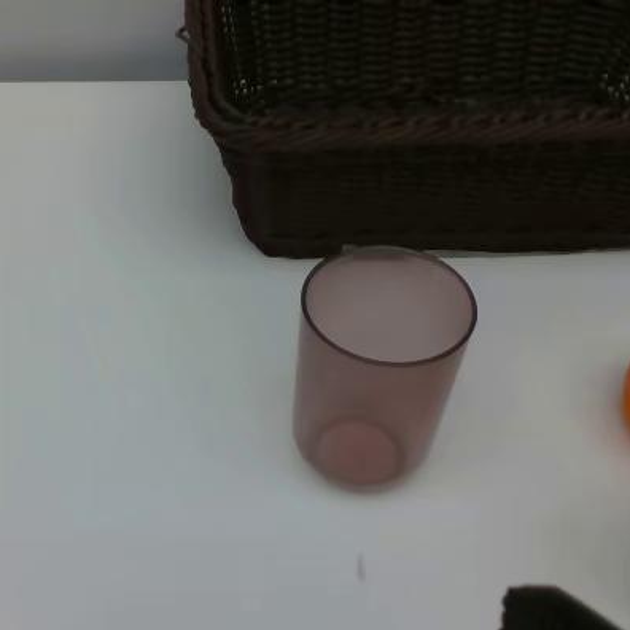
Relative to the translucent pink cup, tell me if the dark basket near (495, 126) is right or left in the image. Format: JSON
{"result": "right"}

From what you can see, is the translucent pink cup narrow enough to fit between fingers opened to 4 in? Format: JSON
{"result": true}

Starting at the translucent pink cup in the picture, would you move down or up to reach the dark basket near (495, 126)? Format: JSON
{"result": "up"}

